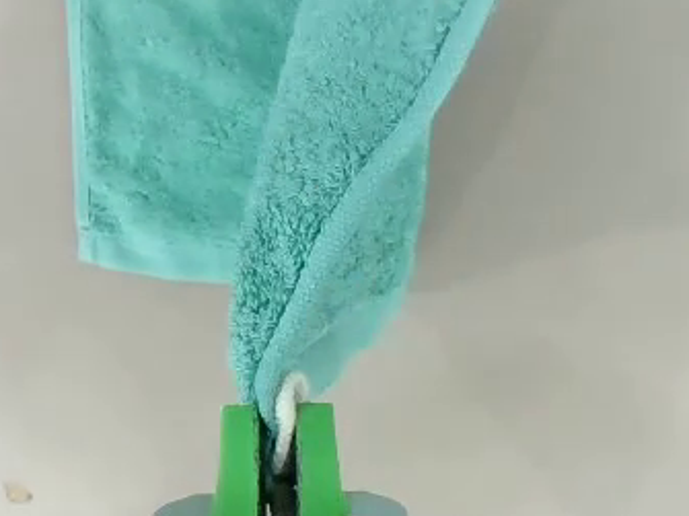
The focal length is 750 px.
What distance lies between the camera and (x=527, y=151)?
0.309 metres

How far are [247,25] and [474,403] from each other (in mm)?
201

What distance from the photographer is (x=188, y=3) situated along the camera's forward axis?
292mm

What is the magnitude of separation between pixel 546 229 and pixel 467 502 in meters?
0.148

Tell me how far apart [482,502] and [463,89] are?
0.679ft

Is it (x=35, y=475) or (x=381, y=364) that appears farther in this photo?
(x=35, y=475)

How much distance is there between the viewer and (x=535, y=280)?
1.071ft

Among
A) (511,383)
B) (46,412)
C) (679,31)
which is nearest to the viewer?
(679,31)

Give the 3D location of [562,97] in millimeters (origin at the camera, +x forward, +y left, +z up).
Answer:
(299, -92, 67)

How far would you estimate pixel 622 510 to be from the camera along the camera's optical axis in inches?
14.24

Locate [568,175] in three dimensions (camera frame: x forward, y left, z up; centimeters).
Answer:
(31.0, -9.6, 3.5)

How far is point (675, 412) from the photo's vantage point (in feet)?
1.117

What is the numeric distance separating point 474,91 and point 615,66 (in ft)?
0.203

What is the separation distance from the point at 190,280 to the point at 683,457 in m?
0.264

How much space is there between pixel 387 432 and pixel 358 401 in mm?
22

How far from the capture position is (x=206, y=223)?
12.94 inches

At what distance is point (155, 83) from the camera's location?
307mm

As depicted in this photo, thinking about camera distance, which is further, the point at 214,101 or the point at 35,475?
the point at 35,475

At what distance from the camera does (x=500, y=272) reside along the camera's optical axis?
32.7 cm

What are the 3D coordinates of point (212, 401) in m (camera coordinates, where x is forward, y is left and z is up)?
(0.364, 0.065, -0.072)

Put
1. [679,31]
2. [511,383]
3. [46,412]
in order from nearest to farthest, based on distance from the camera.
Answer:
[679,31], [511,383], [46,412]

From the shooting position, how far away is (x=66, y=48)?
312 millimetres

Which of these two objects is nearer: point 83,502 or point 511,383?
point 511,383
